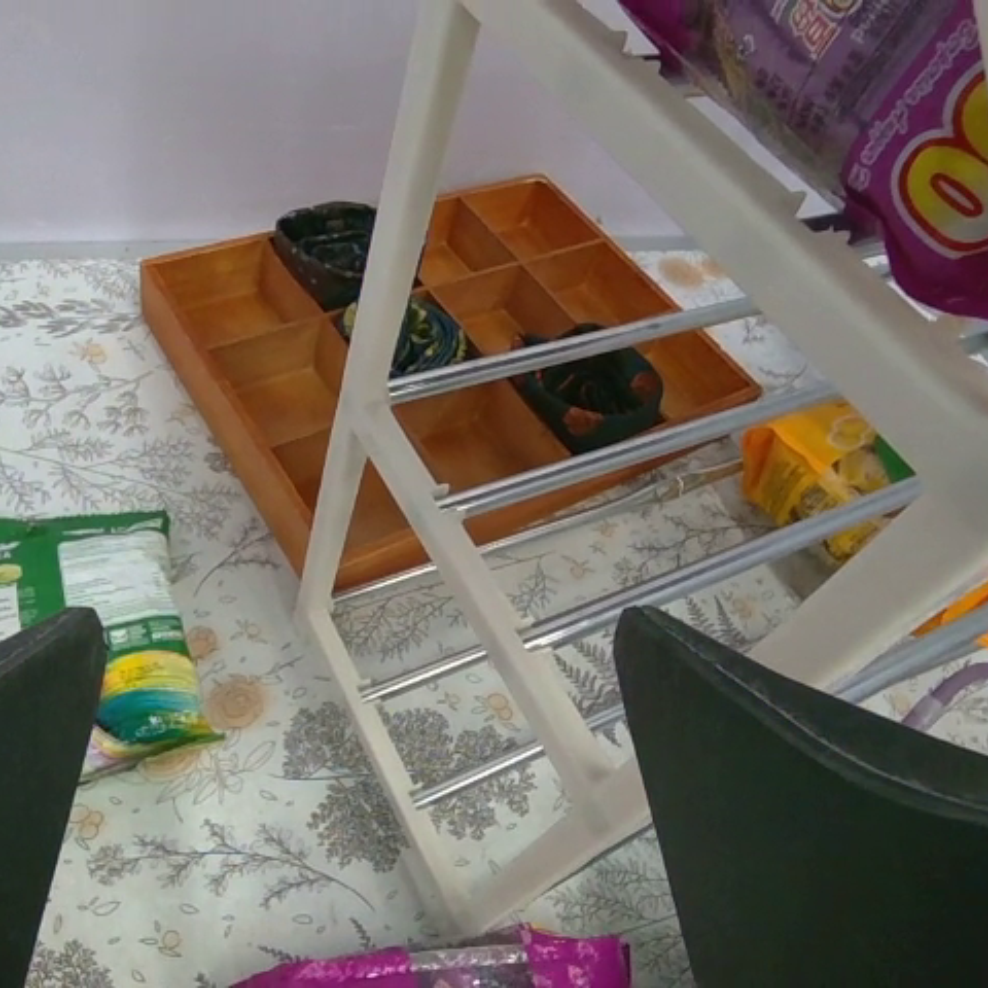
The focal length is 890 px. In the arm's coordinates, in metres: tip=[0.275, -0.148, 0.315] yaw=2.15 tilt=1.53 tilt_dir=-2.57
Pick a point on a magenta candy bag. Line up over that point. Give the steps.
Magenta candy bag: pixel (849, 77)
Where the gripper would land: (241, 962)
Offset right in the picture ≈ 0.068 m
Offset up in the picture ≈ 0.070 m
Picture right, in the arm's axes = (cos(yaw), sin(yaw)) = (cos(2.15), sin(2.15)) = (-0.547, 0.837)
Picture up, in the arm's axes = (-sin(yaw), cos(yaw)) = (-0.837, -0.547)
Move = offset right * picture right + offset up * picture up = 0.068 * (-0.547, 0.837) + 0.070 * (-0.837, -0.547) = (-0.096, 0.019) m
New position = tip + move = (0.275, -0.148) + (-0.096, 0.019) = (0.179, -0.129) m
Length of the move = sqrt((-0.096)^2 + 0.019^2) = 0.098 m
Lined up to begin with (within 0.02 m)? 0.098 >= 0.02, so no
